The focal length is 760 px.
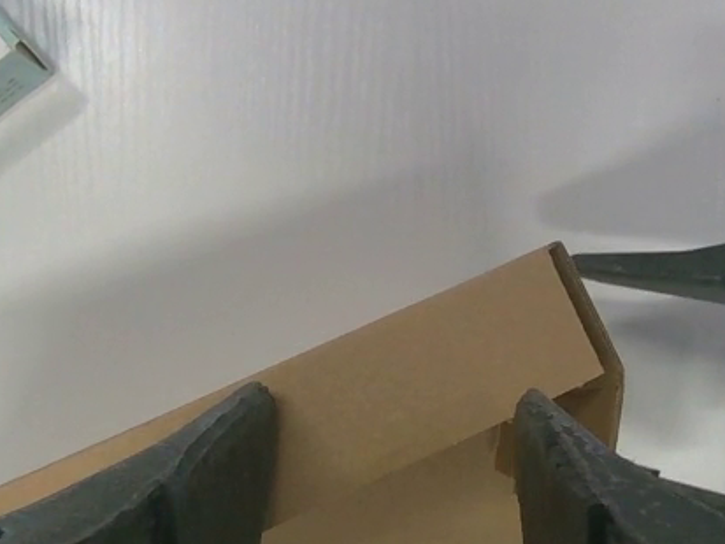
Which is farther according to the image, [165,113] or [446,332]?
[165,113]

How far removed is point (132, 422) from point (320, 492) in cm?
14.2

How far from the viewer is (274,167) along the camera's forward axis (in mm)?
280

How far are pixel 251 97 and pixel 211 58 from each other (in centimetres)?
1.9

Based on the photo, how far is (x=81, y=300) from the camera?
0.903 ft

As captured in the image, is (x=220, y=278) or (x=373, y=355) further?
(x=220, y=278)

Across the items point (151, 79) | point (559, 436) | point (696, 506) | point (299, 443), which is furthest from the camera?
point (151, 79)

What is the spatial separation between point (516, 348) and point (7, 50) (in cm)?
18.2

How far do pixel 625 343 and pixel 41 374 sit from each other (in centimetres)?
21.7

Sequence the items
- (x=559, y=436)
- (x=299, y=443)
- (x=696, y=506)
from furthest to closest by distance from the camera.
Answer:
(x=299, y=443) → (x=559, y=436) → (x=696, y=506)

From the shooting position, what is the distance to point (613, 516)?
0.079m

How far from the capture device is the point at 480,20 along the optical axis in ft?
0.933

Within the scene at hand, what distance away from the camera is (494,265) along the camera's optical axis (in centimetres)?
28.6

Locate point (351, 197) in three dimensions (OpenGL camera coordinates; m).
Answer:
(-0.003, 0.027, -0.282)

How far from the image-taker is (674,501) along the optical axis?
8.5cm

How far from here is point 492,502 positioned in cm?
28.8

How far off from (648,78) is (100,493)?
0.867ft

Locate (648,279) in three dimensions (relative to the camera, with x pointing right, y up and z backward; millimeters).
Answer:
(86, -2, -220)

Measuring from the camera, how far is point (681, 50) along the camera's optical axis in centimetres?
29.0

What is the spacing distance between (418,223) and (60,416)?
0.146 m

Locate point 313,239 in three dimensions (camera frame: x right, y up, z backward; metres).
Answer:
(-0.017, 0.012, -0.281)

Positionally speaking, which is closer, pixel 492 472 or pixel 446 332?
pixel 446 332

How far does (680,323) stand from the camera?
291 mm
